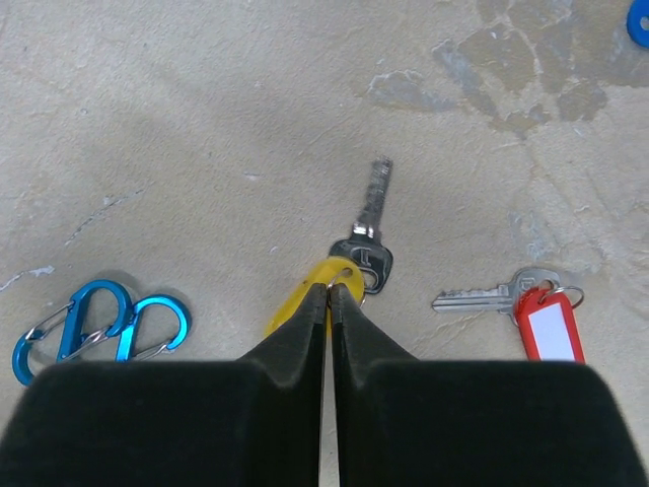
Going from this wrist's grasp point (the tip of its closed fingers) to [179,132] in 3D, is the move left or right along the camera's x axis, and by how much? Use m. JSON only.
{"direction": "left", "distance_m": 0.054}

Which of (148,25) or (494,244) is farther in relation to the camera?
(494,244)

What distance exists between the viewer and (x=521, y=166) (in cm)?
15.5

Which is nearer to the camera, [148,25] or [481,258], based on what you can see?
[148,25]

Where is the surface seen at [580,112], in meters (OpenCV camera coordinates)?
(0.097, -0.053, 0.153)

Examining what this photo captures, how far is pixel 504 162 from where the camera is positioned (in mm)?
154

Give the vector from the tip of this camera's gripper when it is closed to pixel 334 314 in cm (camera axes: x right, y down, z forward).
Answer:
(0.2, 0.2, -3.9)

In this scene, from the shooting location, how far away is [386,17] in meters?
0.14

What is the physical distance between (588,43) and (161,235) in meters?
0.18

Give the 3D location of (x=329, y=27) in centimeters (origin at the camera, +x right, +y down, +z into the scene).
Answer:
(-0.1, -7.9, 14.2)

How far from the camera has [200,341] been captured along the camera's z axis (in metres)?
0.16

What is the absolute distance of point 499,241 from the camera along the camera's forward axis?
0.524 ft

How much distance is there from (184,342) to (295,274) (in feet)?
0.17

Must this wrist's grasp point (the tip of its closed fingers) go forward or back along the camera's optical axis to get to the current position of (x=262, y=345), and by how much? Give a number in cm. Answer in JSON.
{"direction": "back", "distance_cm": 6.1}

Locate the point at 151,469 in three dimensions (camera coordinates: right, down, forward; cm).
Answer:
(-1.3, 1.6, 2.9)

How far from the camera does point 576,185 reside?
0.518 feet

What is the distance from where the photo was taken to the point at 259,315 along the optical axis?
158 millimetres

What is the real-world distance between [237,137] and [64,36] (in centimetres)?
6.8

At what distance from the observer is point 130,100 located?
0.464ft

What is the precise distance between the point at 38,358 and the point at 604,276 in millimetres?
232

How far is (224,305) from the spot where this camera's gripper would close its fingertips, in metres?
0.04

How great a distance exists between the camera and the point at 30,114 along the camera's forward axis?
14.0cm

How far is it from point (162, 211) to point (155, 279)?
0.087 ft

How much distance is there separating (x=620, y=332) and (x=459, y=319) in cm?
7.3
